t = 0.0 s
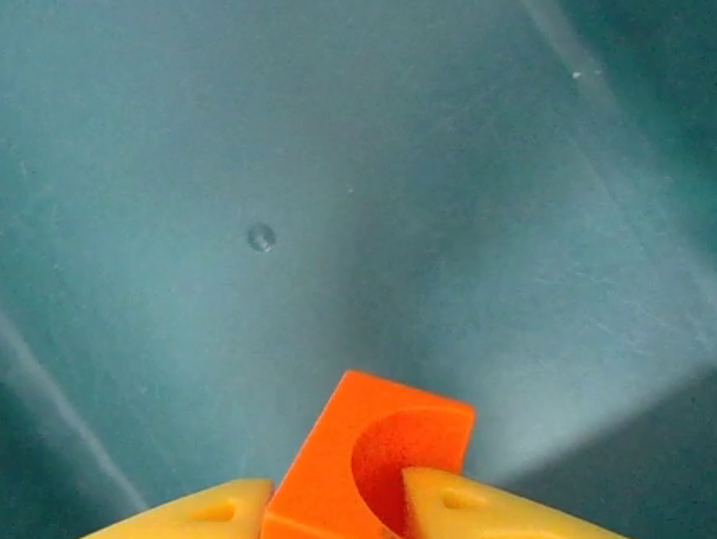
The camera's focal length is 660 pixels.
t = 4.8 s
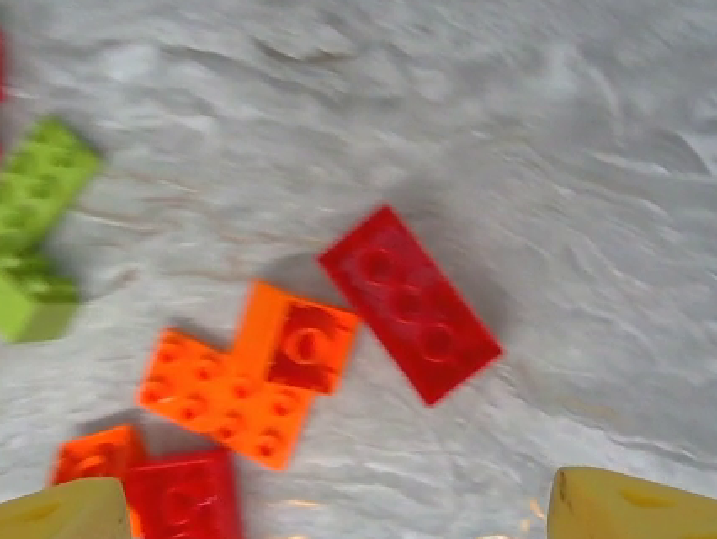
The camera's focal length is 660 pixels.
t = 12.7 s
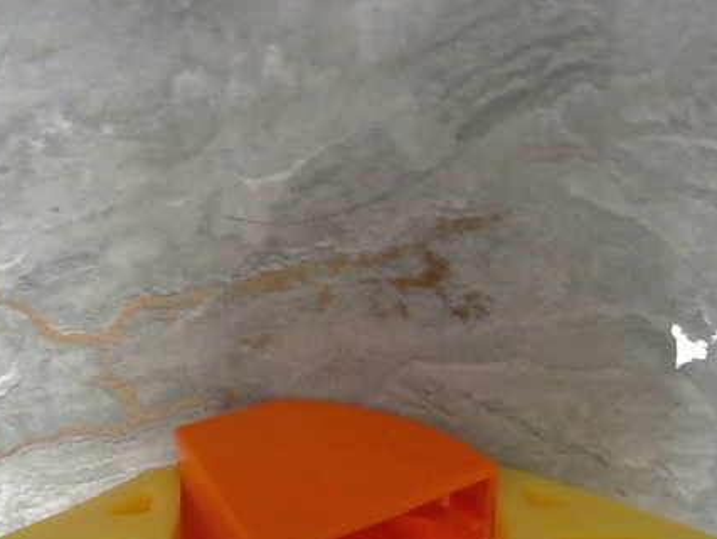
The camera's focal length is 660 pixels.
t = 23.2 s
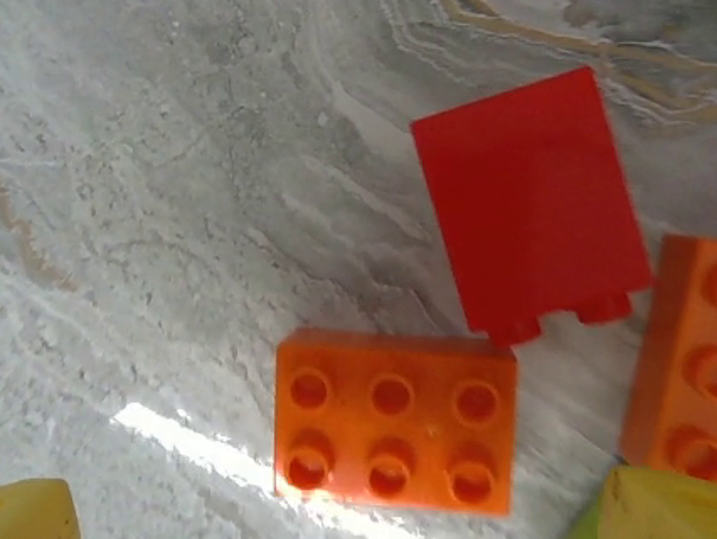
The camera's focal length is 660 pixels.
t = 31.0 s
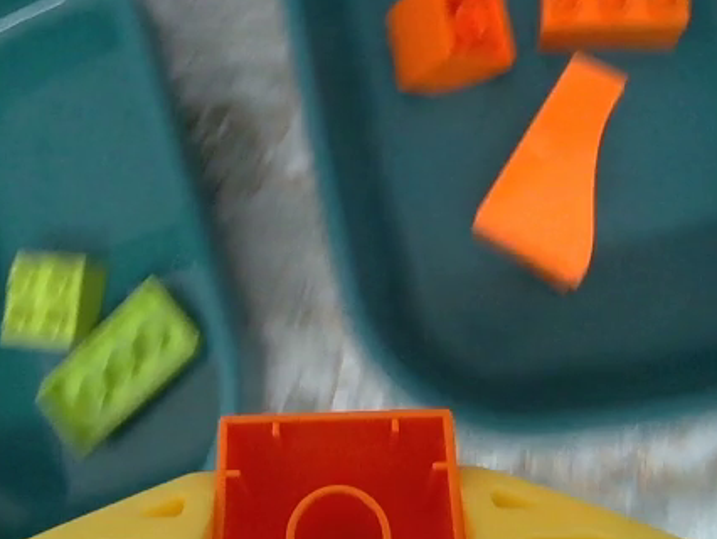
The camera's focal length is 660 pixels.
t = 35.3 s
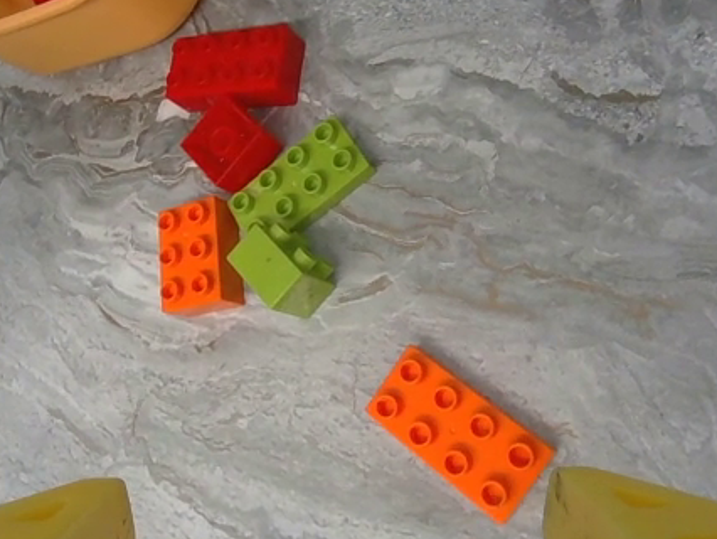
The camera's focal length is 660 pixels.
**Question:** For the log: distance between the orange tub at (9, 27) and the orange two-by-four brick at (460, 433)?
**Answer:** 27.1 centimetres.

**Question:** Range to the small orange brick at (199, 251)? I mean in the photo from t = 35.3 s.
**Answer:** 28.5 centimetres.

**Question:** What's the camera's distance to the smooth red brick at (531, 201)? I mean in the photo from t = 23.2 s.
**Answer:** 11.2 centimetres.

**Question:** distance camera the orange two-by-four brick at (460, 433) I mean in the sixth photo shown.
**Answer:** 23.7 centimetres.

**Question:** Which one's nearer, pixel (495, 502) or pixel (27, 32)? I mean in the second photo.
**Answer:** Pixel (495, 502).

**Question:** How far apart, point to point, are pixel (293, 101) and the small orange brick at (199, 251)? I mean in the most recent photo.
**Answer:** 8.2 centimetres.

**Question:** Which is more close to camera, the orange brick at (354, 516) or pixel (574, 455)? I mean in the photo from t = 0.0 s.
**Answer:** The orange brick at (354, 516).

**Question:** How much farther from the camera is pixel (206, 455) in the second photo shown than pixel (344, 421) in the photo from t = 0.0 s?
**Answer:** 15.5 centimetres.

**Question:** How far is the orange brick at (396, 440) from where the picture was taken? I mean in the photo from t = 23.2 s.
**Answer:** 13.1 centimetres.

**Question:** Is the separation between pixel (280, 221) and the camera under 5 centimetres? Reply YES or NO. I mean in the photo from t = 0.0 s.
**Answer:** NO.

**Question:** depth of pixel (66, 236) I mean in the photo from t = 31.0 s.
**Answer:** 27.6 centimetres.

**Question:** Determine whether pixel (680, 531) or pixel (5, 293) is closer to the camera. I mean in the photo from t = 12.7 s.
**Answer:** Pixel (680, 531).

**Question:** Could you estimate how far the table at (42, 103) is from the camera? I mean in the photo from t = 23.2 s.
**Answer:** 15.3 centimetres.

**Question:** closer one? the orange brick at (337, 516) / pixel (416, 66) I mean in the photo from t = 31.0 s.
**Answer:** The orange brick at (337, 516).

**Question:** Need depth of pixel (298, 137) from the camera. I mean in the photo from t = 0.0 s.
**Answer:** 12.2 centimetres.

